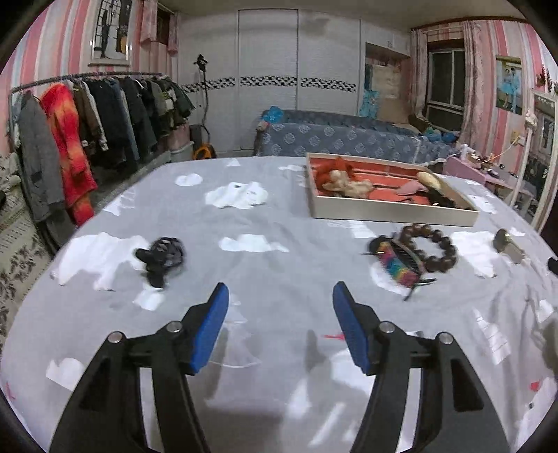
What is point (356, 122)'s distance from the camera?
2.697m

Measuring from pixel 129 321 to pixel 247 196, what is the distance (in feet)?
0.863

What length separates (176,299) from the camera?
184 millimetres

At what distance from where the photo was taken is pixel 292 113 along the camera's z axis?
2.884 meters

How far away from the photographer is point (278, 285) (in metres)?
0.205

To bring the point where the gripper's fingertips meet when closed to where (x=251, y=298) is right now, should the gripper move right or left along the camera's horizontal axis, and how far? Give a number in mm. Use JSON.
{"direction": "left", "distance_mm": 26}

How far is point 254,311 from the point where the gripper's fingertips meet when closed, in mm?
66

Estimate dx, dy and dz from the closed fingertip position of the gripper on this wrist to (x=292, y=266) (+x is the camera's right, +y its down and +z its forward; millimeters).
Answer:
(14, 6, 96)

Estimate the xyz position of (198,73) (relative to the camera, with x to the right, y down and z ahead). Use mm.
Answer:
(-1309, -2521, 2615)

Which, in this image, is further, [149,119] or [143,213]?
[149,119]

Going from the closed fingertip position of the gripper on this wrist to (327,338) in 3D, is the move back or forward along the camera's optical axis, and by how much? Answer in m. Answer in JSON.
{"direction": "forward", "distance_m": 0.025}

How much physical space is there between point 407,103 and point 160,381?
424.3 cm

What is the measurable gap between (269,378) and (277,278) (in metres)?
0.103

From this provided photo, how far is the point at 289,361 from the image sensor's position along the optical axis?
0.139m

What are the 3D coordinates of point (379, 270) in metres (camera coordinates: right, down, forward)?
(0.112, 0.047, 0.219)

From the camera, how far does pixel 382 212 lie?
0.294 meters

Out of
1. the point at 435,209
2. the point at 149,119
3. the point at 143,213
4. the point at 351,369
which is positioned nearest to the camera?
the point at 351,369

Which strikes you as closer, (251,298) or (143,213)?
(251,298)

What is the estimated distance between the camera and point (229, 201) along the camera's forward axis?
0.342 meters

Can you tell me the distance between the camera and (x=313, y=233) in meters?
0.278

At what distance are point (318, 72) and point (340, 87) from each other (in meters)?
0.441

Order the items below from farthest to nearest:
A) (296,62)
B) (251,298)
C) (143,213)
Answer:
(296,62)
(143,213)
(251,298)

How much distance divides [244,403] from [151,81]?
239.7cm

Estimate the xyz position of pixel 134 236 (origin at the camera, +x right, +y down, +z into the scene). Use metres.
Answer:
(-0.212, 0.011, 0.262)

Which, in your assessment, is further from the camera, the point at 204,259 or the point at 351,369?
the point at 204,259

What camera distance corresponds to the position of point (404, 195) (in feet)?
1.246

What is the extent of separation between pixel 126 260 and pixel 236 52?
3631 mm
